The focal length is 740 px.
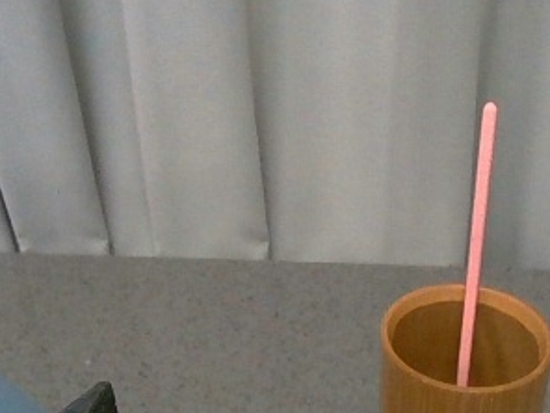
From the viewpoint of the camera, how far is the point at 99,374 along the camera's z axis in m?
0.53

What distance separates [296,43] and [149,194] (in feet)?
0.57

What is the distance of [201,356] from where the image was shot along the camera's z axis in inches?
21.25

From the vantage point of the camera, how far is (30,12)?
56.1 cm

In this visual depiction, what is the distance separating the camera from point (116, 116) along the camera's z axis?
24.36 inches

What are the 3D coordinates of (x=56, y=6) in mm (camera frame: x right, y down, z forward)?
(-161, -148, 574)

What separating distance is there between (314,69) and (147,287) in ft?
0.73

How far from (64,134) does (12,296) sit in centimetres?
13.7

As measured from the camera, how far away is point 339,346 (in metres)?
0.54

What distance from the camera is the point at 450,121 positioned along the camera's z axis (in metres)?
0.57

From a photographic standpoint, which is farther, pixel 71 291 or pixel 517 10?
pixel 71 291

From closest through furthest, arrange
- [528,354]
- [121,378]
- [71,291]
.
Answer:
[528,354], [121,378], [71,291]

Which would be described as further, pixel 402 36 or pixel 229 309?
pixel 229 309

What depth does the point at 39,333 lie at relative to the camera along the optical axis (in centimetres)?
57.4

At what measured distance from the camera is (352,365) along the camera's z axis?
0.52 meters

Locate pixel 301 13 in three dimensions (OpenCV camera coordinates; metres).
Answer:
(0.021, -0.144, 0.560)

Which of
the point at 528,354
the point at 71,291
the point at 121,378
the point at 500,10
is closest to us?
the point at 528,354

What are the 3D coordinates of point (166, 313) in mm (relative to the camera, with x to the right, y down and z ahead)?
(-84, 84, 587)

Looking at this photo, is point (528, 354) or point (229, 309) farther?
point (229, 309)

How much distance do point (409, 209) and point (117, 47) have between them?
263 mm

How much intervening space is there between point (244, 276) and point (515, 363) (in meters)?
0.30

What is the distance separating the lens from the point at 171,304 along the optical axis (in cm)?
59.6

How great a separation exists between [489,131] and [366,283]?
0.26m
